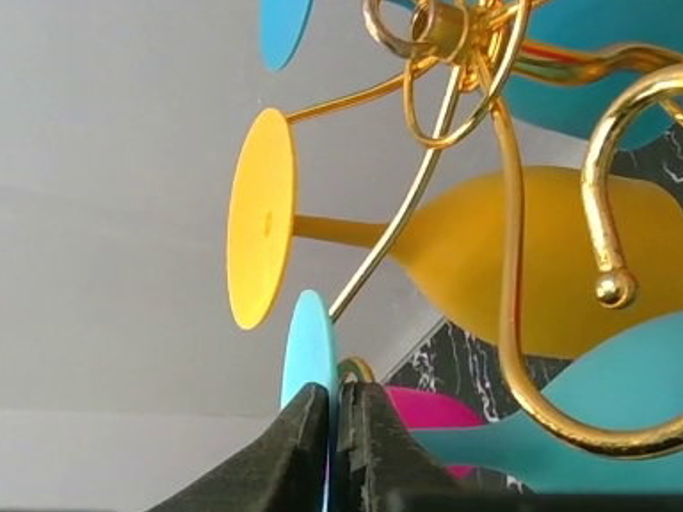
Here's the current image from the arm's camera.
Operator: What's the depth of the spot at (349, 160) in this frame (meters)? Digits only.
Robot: 0.618
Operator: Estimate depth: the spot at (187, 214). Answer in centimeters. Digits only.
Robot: 66.0
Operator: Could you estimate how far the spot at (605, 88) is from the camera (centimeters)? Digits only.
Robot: 27.1
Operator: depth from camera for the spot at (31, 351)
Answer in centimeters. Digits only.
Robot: 82.1
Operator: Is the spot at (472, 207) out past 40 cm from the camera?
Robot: no
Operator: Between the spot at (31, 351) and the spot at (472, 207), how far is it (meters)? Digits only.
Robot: 0.704
